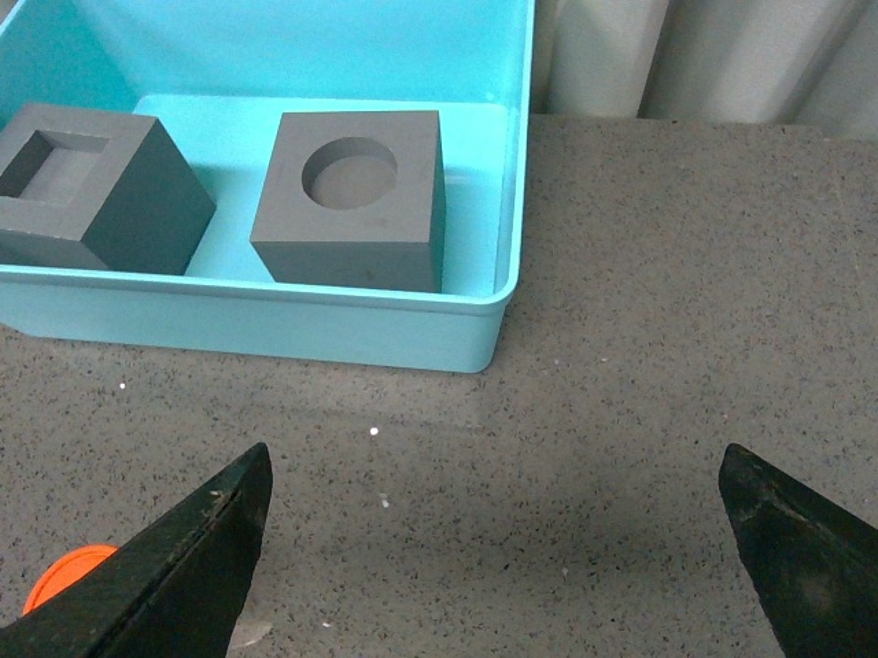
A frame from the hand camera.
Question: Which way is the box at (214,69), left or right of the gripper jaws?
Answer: Left

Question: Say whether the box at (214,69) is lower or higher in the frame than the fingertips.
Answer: Higher

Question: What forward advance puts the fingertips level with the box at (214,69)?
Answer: 14.9 in

